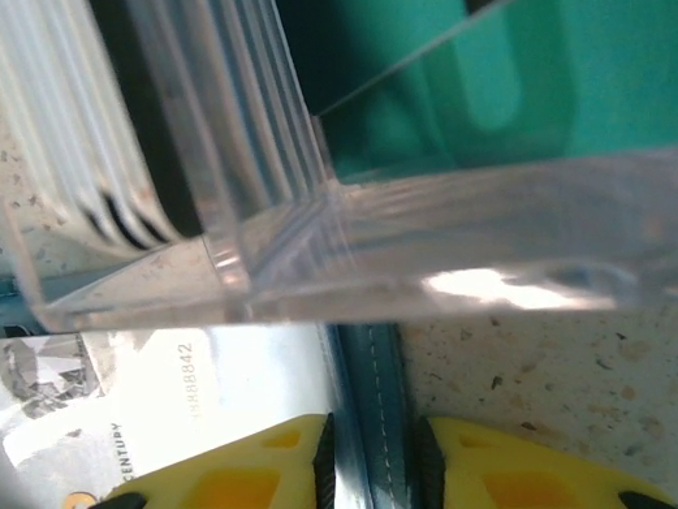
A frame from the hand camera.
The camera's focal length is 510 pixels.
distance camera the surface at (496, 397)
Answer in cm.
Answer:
8.4
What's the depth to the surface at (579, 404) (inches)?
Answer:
3.1
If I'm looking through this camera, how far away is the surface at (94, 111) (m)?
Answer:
0.063
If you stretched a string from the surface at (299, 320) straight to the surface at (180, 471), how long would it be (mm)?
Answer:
29
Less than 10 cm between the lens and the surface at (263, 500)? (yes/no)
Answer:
yes
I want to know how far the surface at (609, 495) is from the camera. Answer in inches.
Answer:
2.3
